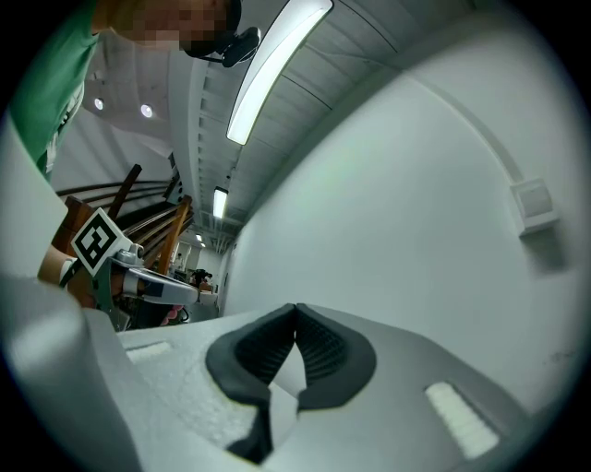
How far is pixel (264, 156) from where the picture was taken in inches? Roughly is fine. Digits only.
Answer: 64
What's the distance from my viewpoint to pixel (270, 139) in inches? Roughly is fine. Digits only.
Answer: 55
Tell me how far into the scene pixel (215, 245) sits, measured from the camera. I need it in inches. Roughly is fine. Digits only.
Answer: 184
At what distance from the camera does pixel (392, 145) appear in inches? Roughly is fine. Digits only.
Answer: 15
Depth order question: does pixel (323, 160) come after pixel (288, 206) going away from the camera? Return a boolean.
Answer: False
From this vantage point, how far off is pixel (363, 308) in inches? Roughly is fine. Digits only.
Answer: 13
